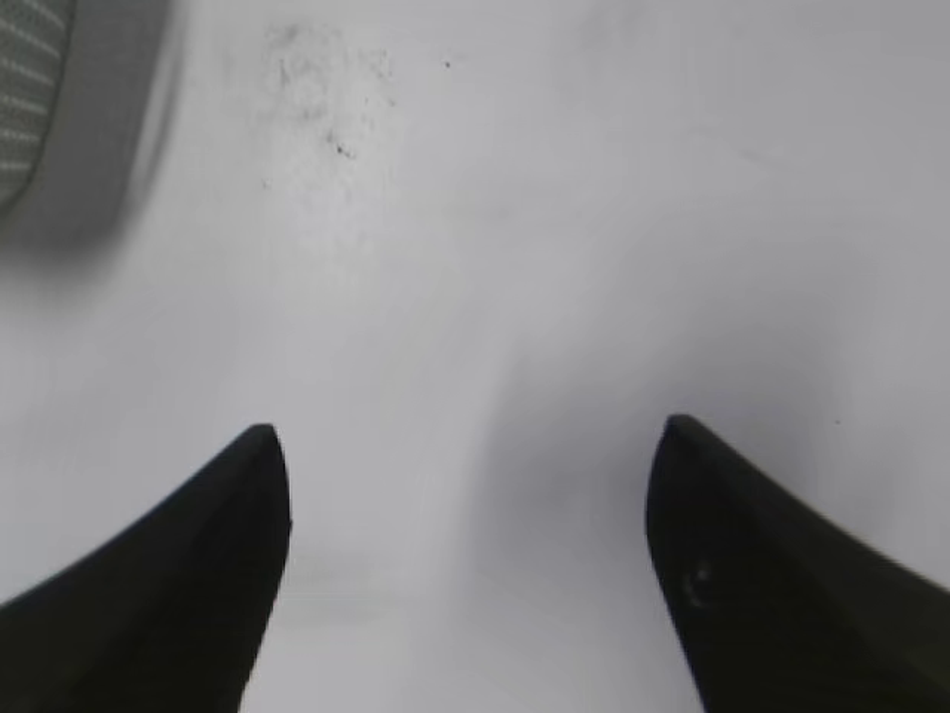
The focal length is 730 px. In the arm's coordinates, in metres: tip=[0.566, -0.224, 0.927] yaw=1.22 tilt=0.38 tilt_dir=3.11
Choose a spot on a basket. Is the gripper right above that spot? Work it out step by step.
Basket: at (28, 91)
Spot straight below the gripper: (511, 374)
Offset right in the picture ~ -0.151 m
Offset up in the picture ~ 0.093 m
Picture right, in the arm's axes = (cos(yaw), sin(yaw)) = (cos(1.22), sin(1.22)) = (0.344, 0.939)
Picture up, in the arm's axes = (-sin(yaw), cos(yaw)) = (-0.939, 0.344)
Move = offset right * picture right + offset up * picture up = -0.151 * (0.344, 0.939) + 0.093 * (-0.939, 0.344) = (-0.139, -0.110) m
Goal = tip + move = (0.566, -0.224) + (-0.139, -0.110) = (0.427, -0.334) m
Distance to move = sqrt((-0.139)**2 + (-0.110)**2) = 0.177 m
Lined up (within 0.02 m)? 0.177 >= 0.02, so no
